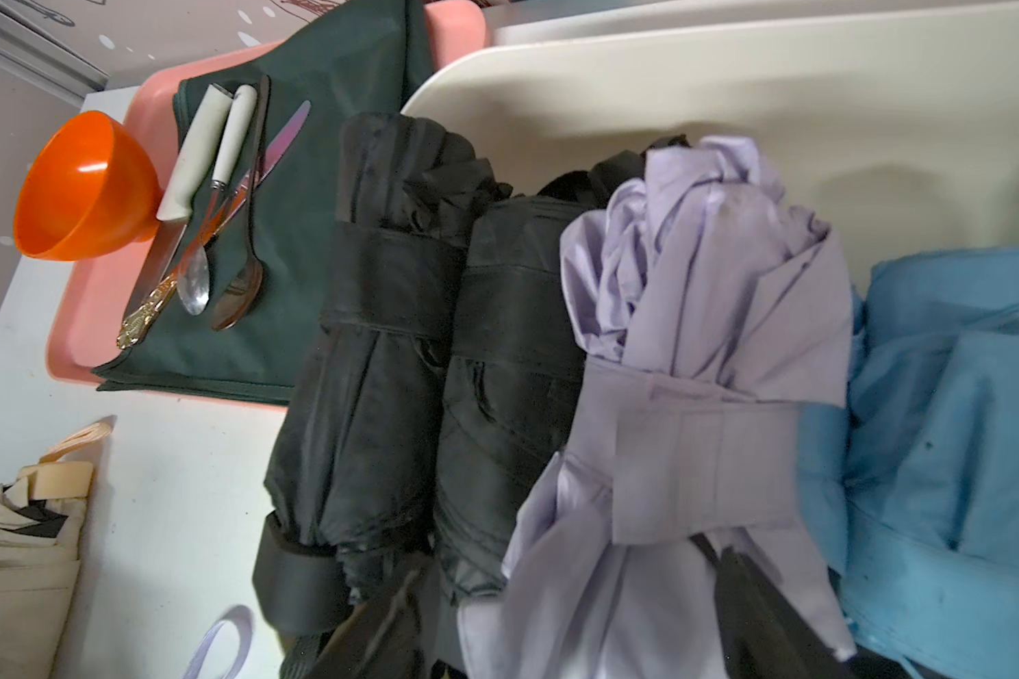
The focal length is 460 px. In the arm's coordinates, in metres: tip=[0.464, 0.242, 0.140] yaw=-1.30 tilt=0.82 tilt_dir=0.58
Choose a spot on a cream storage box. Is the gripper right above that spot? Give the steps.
Cream storage box: pixel (765, 84)
Spot straight below the gripper: (591, 566)
Gap right in the picture ~ 0.057 m
Gap up in the picture ~ 0.162 m
Picture right, in the arm's axes = (cos(yaw), sin(yaw)) = (cos(-1.30), sin(-1.30)) = (0.267, -0.964)
Picture up, in the arm's axes = (-sin(yaw), cos(yaw)) = (0.964, 0.267)
Move = gap right * picture right + gap up * picture up = 0.057 * (0.267, -0.964) + 0.162 * (0.964, 0.267) = (0.171, -0.012) m
Target = tip + move = (0.464, 0.242) + (0.171, -0.012) = (0.635, 0.230) m
Length of the move = sqrt(0.171**2 + (-0.012)**2) = 0.171 m
Lined up (within 0.02 m)? 0.171 >= 0.02, so no
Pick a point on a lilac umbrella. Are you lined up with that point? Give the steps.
Lilac umbrella: pixel (696, 371)
Spot straight below the gripper: (591, 566)
Gap right in the picture ~ 0.025 m
Gap up in the picture ~ 0.043 m
Picture right, in the arm's axes = (cos(yaw), sin(yaw)) = (cos(-1.30), sin(-1.30)) = (0.267, -0.964)
Picture up, in the arm's axes = (-sin(yaw), cos(yaw)) = (0.964, 0.267)
Move = gap right * picture right + gap up * picture up = 0.025 * (0.267, -0.964) + 0.043 * (0.964, 0.267) = (0.048, -0.013) m
Target = tip + move = (0.464, 0.242) + (0.048, -0.013) = (0.512, 0.229) m
Length of the move = sqrt(0.048**2 + (-0.013)**2) = 0.050 m
Lined up (within 0.02 m)? 0.050 >= 0.02, so no
